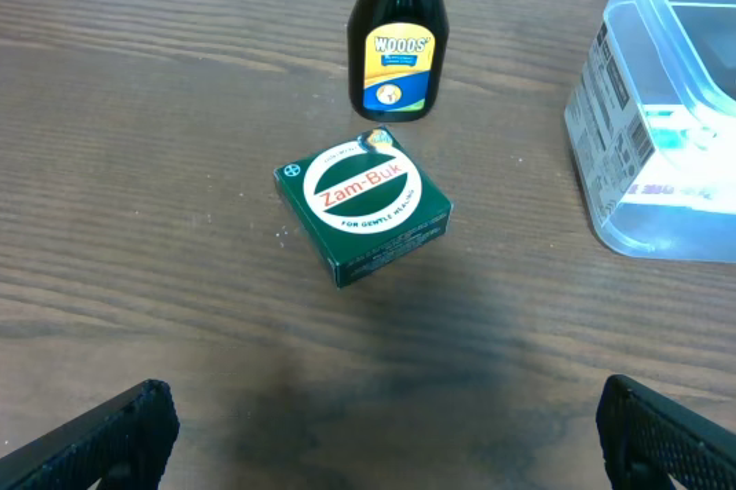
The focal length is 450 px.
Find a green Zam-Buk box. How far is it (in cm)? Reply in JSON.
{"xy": [370, 207], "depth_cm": 20.9}
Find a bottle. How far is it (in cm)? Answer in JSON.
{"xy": [398, 24], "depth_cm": 21.9}
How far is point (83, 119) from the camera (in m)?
0.27
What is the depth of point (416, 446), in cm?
18.0
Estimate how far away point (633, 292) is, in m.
0.22
